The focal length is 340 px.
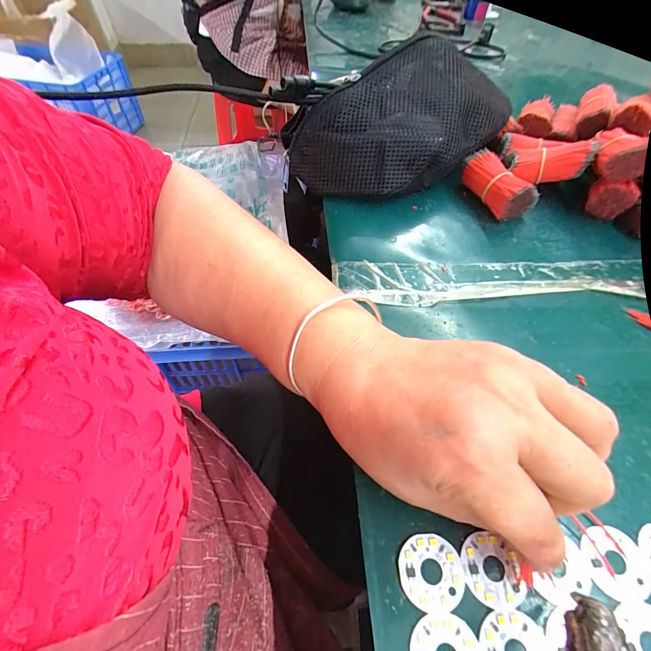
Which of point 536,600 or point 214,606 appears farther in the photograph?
point 214,606

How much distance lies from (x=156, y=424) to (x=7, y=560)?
0.068 m

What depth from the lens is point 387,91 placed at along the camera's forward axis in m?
0.315

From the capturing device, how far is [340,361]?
0.591 ft

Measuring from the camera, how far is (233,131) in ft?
4.703

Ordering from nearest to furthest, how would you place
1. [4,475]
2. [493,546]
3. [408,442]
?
[4,475]
[408,442]
[493,546]

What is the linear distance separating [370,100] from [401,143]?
4.9cm

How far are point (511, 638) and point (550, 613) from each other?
0.022m

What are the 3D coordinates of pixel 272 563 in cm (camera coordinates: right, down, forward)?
(-3.8, 17.3, 24.9)

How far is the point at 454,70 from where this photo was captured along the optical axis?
332mm

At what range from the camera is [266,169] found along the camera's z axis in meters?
0.831

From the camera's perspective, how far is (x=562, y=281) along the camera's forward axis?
0.927 feet

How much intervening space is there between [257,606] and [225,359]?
0.404 m

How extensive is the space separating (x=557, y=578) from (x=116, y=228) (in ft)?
0.977

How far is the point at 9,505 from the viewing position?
0.102 metres

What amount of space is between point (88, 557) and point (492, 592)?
0.172m

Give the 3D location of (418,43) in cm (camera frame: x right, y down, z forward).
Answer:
(9.1, -27.5, 33.3)

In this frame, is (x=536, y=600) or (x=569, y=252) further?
(x=569, y=252)

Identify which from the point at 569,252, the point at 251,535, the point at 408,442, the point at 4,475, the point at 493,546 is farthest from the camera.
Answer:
the point at 569,252

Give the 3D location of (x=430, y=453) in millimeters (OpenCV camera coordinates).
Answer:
(41, 50, 134)

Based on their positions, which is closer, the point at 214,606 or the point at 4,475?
the point at 4,475

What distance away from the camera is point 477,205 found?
0.333 meters

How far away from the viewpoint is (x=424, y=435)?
13.6 centimetres
